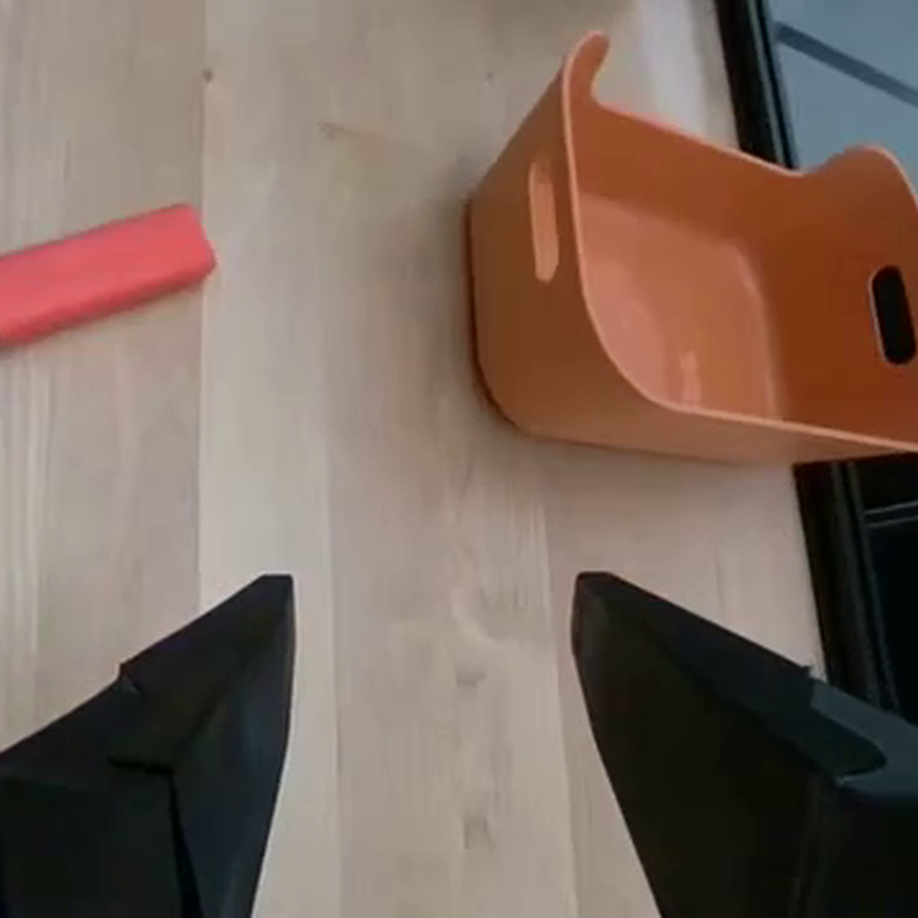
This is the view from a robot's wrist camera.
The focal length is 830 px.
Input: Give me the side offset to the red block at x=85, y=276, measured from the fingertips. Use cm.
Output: 9.6 cm left, approximately.
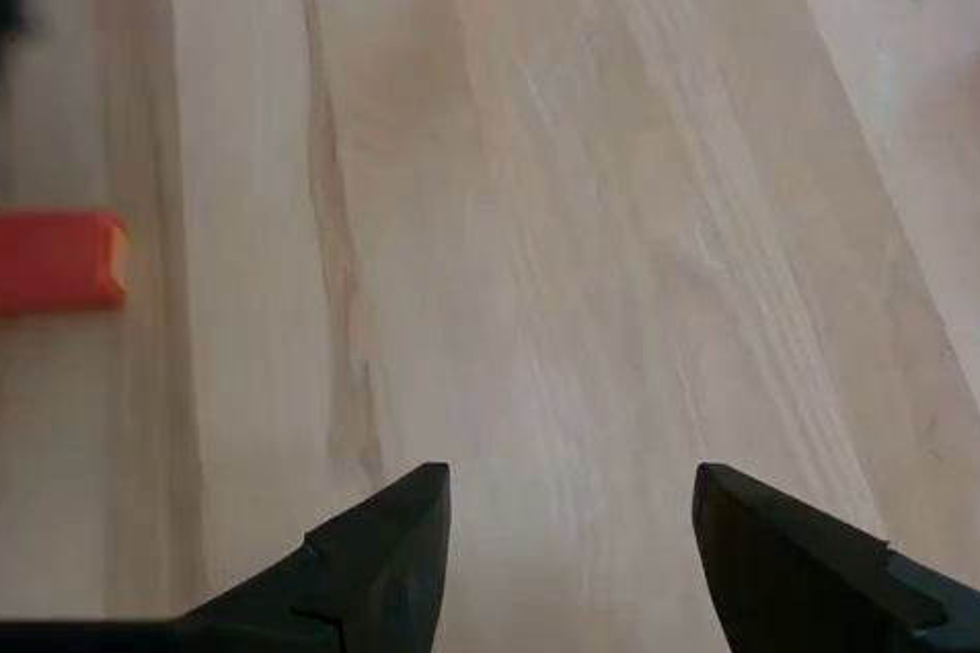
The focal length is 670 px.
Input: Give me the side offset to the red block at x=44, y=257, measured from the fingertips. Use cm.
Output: 13.6 cm left, approximately.
